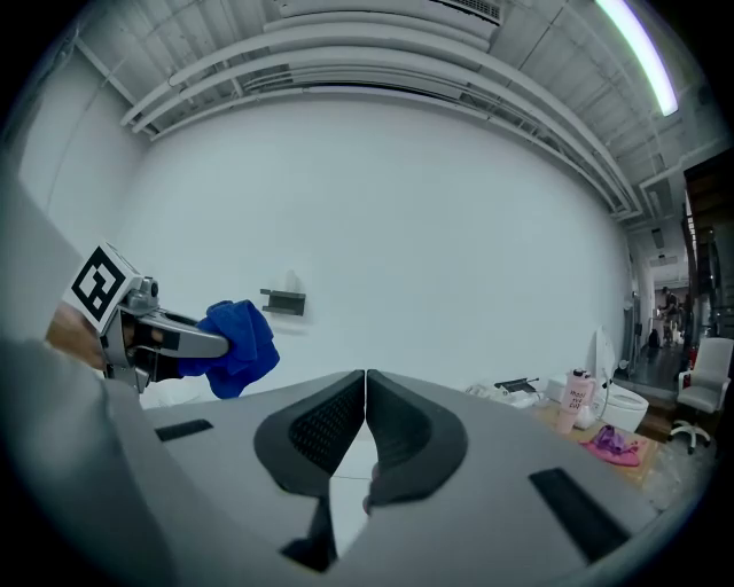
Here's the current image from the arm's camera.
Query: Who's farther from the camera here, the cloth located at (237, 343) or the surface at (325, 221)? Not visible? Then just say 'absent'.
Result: Probably the surface at (325, 221).
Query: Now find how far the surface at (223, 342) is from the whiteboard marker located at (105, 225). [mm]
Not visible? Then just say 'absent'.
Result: absent
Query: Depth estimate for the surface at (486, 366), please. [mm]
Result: It's about 717 millimeters away.
